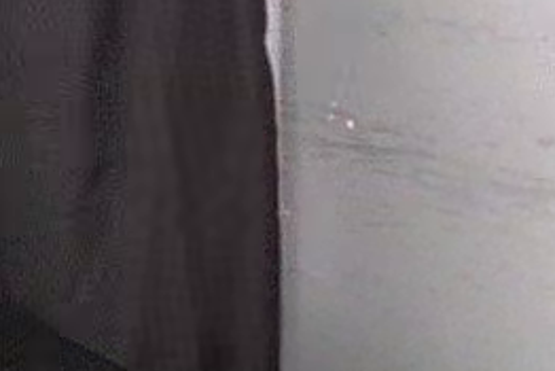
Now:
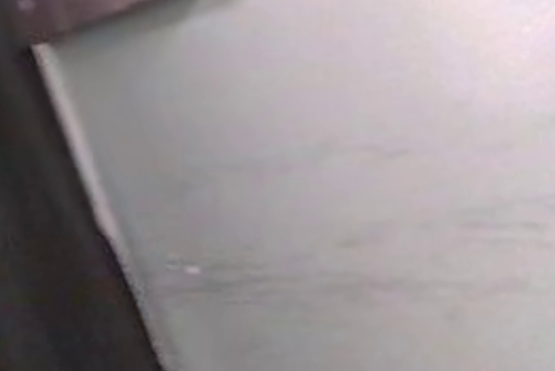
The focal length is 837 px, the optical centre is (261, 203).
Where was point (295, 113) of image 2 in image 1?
out of view
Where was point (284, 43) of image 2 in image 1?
out of view
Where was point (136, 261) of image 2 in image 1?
[287, 101]
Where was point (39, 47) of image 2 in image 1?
out of view
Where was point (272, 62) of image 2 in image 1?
out of view
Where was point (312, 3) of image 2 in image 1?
out of view
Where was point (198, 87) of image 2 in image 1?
out of view
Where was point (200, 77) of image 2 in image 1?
out of view
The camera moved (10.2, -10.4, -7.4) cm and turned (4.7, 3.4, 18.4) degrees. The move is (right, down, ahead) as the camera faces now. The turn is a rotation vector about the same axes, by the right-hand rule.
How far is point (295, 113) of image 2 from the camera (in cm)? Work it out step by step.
Match in image 1: out of view, so can't triangulate
Depth by eye ~ 81.6 cm
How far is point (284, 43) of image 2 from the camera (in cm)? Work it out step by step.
Match in image 1: out of view, so can't triangulate
Depth by eye ~ 79.3 cm
